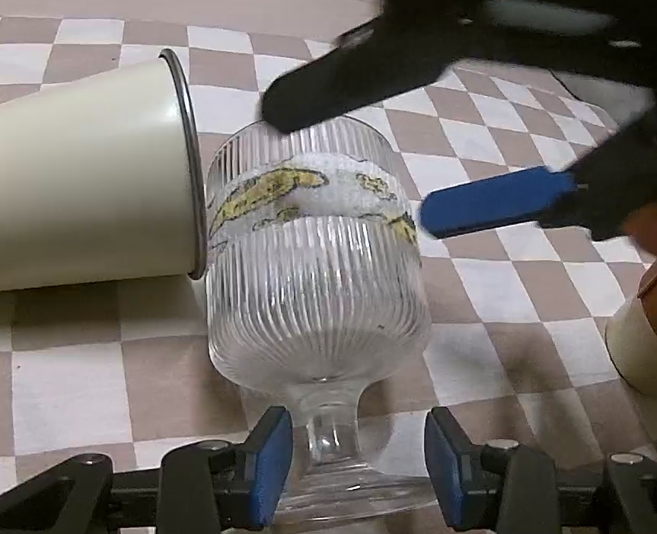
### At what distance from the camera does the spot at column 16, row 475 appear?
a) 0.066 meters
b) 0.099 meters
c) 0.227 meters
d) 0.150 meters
d

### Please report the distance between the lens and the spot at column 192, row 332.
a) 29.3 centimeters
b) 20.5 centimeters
b

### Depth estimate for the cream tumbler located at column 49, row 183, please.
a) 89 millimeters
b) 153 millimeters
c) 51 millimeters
b

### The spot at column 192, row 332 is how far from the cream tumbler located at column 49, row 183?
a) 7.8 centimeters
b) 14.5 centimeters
a

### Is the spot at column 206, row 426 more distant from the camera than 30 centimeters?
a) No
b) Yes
a

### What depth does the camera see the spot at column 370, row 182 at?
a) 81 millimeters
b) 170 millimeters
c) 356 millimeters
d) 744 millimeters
b

